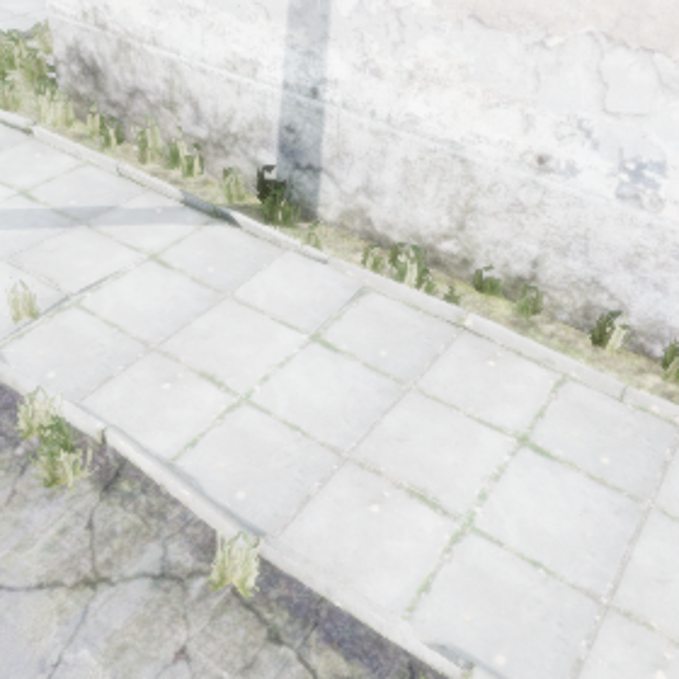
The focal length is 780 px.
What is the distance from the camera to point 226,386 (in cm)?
640

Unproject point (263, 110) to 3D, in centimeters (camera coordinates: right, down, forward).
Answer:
(-83, -248, 819)

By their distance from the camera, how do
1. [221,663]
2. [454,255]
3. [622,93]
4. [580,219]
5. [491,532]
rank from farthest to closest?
1. [454,255]
2. [580,219]
3. [622,93]
4. [491,532]
5. [221,663]

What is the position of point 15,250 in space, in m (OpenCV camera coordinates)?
(-3.26, -0.90, 7.60)

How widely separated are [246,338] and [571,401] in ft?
9.31

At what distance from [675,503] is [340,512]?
2492 millimetres

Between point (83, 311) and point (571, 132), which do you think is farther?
point (83, 311)

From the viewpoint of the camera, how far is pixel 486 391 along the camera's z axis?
6.66 m

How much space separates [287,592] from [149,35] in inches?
253

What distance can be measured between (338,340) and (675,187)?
9.99 feet

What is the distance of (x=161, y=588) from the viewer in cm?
495

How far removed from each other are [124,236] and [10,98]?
3.54 metres

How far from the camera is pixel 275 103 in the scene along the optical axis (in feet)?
26.4

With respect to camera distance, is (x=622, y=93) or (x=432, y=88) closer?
(x=622, y=93)

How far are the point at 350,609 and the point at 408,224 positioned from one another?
4.18m

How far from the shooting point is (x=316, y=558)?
5.23 m

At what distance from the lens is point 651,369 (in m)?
7.09

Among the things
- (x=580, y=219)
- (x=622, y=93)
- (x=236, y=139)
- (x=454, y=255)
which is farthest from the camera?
(x=236, y=139)

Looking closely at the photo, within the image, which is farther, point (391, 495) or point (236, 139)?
point (236, 139)

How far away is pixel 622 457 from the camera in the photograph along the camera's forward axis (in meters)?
6.23

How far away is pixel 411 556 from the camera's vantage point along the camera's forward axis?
5.32 metres

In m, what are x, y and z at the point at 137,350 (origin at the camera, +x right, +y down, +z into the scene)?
(-1.76, 0.08, 6.64)

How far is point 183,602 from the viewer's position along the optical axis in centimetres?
489
